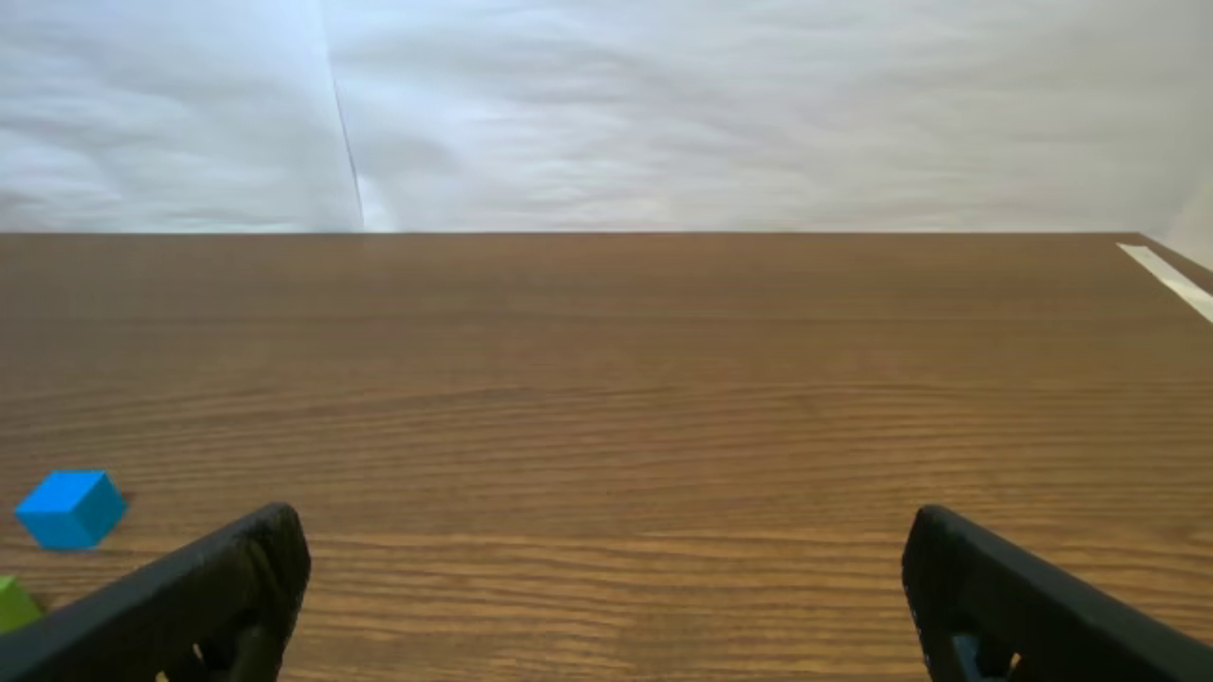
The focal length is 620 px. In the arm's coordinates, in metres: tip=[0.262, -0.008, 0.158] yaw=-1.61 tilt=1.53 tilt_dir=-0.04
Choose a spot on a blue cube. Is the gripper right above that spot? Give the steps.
Blue cube: pixel (69, 512)
Spot straight below the gripper: below the image
Error right in the image ≈ -0.255 m
Error up in the image ≈ 0.137 m
Image right, in the arm's axes = (cos(yaw), sin(yaw)) = (cos(-1.61), sin(-1.61)) = (-0.039, -0.999)
Image up, in the arm's axes = (-sin(yaw), cos(yaw)) = (0.999, -0.039)
Move = error right × image right + error up × image up = -0.255 × (-0.039, -0.999) + 0.137 × (0.999, -0.039) = (0.147, 0.249) m
New position = tip + move = (0.262, -0.008) + (0.147, 0.249) = (0.409, 0.241) m
Distance to move = √(0.147² + 0.249²) = 0.289 m
Lined up (within 0.02 m)? 0.289 ≥ 0.02, so no
